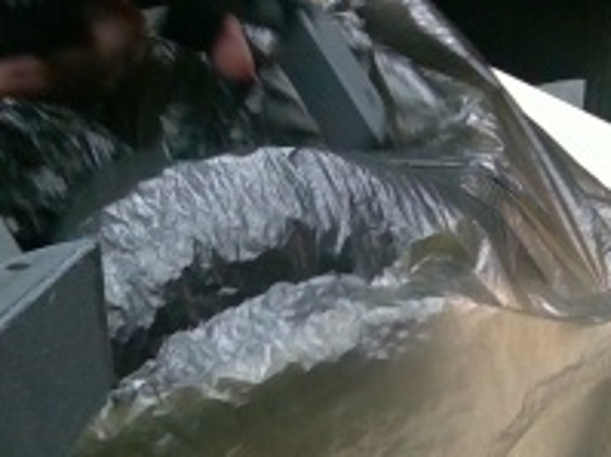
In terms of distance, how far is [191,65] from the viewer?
0.656 feet

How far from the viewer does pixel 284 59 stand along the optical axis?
0.198 meters

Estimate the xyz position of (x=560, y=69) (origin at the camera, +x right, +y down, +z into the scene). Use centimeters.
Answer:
(64.1, -40.2, 161.8)

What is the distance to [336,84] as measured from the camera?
0.187m

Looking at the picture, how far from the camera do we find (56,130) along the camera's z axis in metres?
0.178

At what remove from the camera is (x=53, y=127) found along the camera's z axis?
178 millimetres

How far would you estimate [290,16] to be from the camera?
18.8 cm

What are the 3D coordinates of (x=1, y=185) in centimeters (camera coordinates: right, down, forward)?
(-7.3, -1.1, 16.8)

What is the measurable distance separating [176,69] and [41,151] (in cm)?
4.7

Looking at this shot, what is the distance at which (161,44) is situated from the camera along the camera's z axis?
20.0cm

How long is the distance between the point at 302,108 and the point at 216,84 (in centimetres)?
2.6

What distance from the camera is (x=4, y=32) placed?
0.172 m

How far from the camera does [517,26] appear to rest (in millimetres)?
1504

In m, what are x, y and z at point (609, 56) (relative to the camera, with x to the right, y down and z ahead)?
(0.722, -0.409, 1.516)
